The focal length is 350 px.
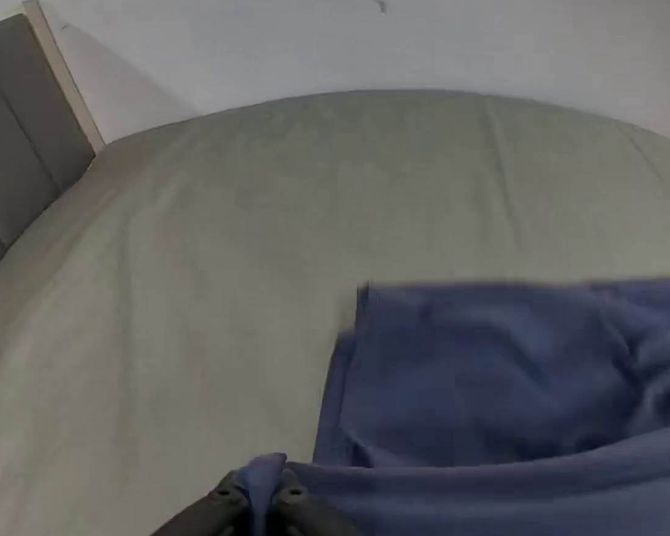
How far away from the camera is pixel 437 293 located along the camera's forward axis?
0.718 ft

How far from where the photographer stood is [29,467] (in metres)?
0.137

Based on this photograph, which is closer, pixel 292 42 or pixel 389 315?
pixel 389 315

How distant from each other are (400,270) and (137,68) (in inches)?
25.33

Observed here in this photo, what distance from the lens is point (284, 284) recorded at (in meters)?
0.241

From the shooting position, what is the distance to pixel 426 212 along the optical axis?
292mm

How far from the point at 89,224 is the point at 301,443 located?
37.7 centimetres

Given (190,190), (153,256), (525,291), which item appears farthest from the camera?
(190,190)

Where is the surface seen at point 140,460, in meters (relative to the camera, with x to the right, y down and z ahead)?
(-0.104, 0.104, 0.148)

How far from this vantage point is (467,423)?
157mm

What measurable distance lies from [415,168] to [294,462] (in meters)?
0.302

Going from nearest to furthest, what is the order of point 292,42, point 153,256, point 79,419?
point 79,419 < point 153,256 < point 292,42

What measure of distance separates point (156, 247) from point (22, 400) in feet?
0.593

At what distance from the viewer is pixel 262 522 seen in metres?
0.077

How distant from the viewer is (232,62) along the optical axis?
1.808ft

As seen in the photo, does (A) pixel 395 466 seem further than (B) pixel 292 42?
No

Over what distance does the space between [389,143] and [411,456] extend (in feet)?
1.137

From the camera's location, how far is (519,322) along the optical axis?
0.650 feet

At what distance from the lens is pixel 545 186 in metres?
0.325

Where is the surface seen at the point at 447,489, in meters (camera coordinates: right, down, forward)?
(0.055, 0.094, 0.131)

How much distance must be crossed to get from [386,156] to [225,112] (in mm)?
369

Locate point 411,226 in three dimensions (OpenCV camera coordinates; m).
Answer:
(0.061, -0.034, 0.280)

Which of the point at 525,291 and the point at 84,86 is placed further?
the point at 84,86
